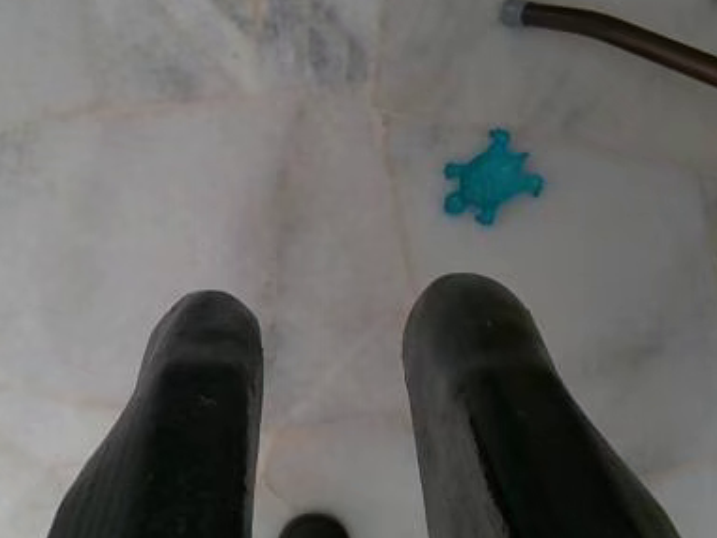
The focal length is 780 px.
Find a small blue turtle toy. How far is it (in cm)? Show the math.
Pixel: (493, 175)
Opposite edges: (445, 206), (528, 155)
Apparent span = √((528 - 445)² + (206 - 155)²) = 97 px
Physical span ≈ 9.0 cm
Distance = focal length × physical span / apparent span = 780 × 9.0 / 97 = 72.4 cm
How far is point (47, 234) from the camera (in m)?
0.677
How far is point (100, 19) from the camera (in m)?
0.706
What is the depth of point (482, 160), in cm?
69.9
